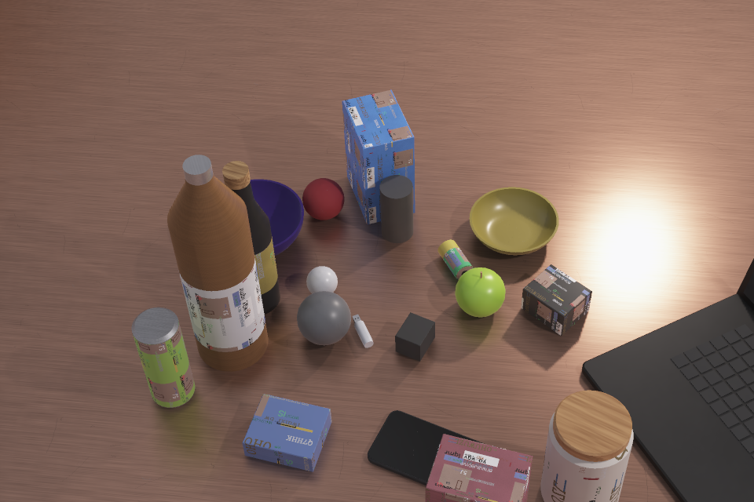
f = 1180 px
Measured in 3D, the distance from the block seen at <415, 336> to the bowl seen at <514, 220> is 0.26 m.
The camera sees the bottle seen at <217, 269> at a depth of 1.30 m.
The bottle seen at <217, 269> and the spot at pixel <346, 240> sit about 0.31 m from each other.
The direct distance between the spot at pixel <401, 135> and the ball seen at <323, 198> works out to 0.14 m.
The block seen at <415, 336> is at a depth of 1.43 m.
